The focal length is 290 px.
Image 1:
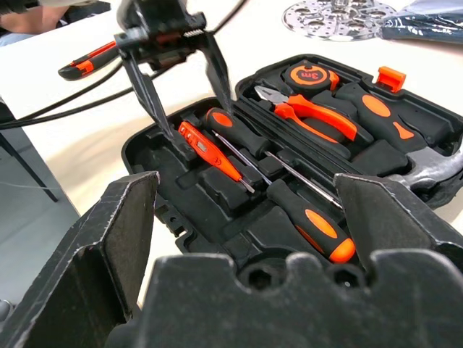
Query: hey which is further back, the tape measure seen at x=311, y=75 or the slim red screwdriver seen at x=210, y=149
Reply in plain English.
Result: The tape measure, by depth.
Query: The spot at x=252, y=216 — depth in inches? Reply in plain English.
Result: 9.7 in.
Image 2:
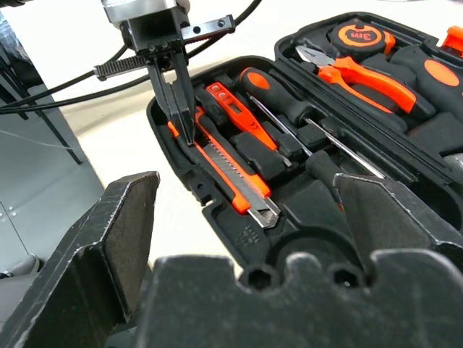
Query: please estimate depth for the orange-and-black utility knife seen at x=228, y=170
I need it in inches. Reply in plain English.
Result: Somewhere near 8.7 in.
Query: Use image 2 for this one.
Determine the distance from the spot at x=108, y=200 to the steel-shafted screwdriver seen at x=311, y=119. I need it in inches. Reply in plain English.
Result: About 8.4 in apart.
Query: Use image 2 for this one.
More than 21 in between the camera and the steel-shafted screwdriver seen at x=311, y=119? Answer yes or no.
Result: No.
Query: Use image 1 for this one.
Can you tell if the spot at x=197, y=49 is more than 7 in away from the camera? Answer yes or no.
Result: Yes.
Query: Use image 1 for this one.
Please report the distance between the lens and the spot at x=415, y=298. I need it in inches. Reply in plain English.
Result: About 1.7 in.
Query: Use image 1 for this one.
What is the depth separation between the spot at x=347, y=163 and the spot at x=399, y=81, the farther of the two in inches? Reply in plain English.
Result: My estimate is 2.3 in.
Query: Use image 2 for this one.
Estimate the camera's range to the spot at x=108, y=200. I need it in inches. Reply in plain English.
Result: 2.7 in from the camera.
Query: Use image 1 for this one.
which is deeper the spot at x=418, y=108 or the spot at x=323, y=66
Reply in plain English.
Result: Looks like the spot at x=323, y=66.
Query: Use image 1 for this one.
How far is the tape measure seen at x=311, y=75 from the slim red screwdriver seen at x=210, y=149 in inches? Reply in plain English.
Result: Somewhere around 6.4 in.
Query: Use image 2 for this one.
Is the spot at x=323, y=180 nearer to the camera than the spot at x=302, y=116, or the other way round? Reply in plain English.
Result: Should be the spot at x=323, y=180.
